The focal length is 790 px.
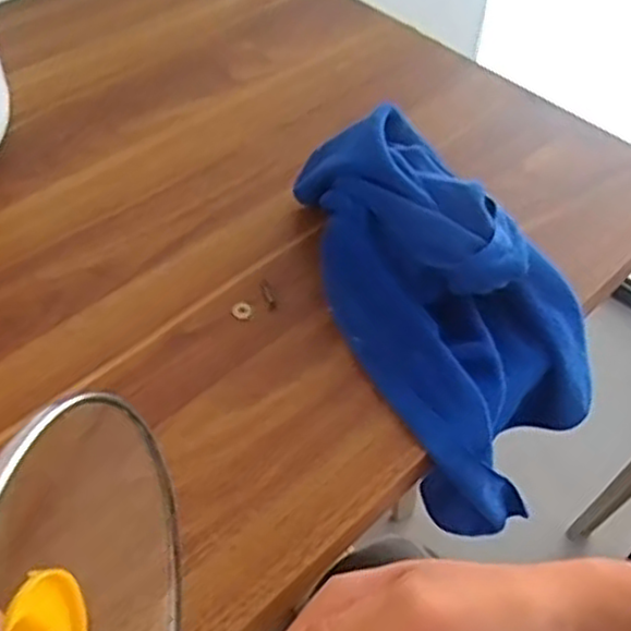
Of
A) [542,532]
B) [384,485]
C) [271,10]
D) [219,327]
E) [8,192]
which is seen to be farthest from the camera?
[542,532]

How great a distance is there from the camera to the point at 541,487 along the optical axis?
120.7 cm

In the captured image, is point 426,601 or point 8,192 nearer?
point 426,601

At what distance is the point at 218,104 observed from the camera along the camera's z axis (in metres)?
0.68

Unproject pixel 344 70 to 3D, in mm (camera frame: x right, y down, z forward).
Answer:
(27, -224, 722)

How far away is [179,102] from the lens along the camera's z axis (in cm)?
68.3

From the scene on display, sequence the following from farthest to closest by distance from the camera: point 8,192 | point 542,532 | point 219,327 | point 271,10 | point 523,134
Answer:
1. point 542,532
2. point 271,10
3. point 523,134
4. point 8,192
5. point 219,327

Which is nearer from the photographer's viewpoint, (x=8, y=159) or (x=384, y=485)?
(x=384, y=485)

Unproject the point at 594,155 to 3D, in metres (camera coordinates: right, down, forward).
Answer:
(0.235, -0.135, 0.661)

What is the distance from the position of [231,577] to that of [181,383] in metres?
0.13

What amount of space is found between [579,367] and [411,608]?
31.1 centimetres

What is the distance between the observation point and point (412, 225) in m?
0.47

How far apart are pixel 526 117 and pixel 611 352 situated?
88.8 centimetres

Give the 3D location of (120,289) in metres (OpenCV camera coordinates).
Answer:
(-0.129, -0.017, 0.524)

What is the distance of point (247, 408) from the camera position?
47.0 centimetres

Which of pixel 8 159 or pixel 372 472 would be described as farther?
pixel 8 159

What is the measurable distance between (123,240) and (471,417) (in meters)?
0.27

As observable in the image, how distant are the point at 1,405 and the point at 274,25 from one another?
48.6cm

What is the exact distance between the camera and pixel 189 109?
2.220ft

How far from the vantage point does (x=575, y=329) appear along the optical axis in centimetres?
52.1

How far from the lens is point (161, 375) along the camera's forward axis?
1.594 ft

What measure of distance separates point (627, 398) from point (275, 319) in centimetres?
110.4

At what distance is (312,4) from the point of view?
0.82 metres
